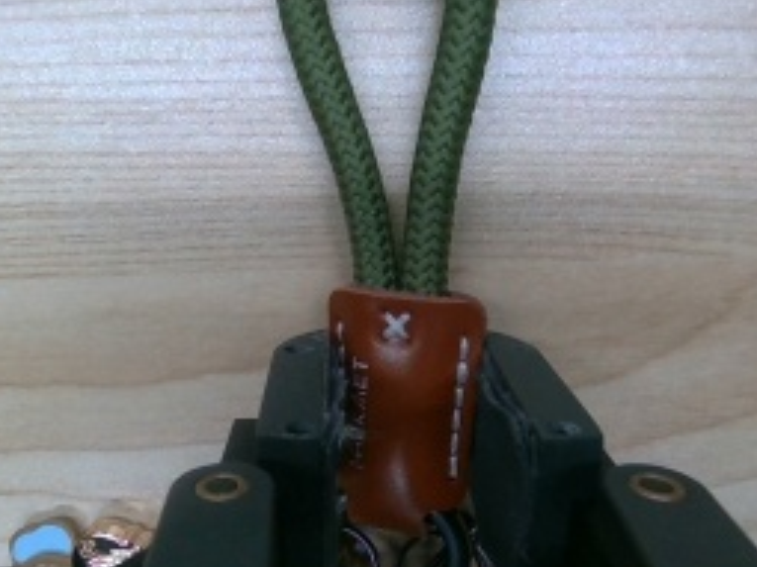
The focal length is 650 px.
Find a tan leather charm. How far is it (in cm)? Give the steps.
Location: (405, 336)
Edges: (393, 528), (409, 294)
Span in the image = √((409 - 393)² + (528 - 294)²) = 235 px
True span ≈ 3.0 cm
Distance from the camera = focal length × true span / span in the image = 650 × 3.0 / 235 = 8.3 cm
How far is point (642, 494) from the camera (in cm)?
6.9
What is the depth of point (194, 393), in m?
0.111
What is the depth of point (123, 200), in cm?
10.4
